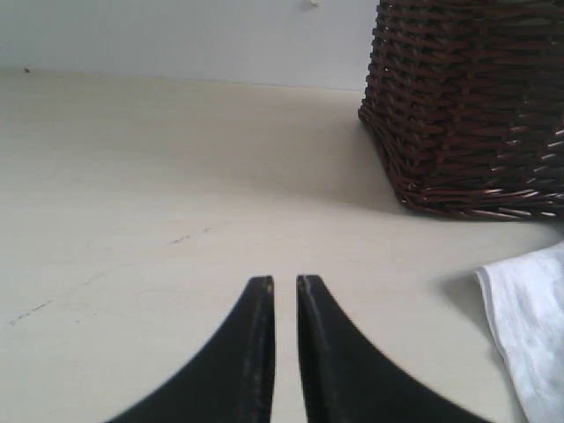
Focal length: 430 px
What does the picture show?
A pale tabletop with part of a dark brown woven basket and a white cloth at the right, and two dark gripper fingers at the bottom.
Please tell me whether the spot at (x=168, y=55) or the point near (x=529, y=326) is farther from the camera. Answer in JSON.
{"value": "spot at (x=168, y=55)"}
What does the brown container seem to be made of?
Woven wicker
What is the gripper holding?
Nothing
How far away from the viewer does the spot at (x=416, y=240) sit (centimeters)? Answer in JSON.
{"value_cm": 38.8}
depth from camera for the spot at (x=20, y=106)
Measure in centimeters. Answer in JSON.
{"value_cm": 54.0}
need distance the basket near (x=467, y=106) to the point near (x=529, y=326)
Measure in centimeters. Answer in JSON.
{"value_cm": 17.0}
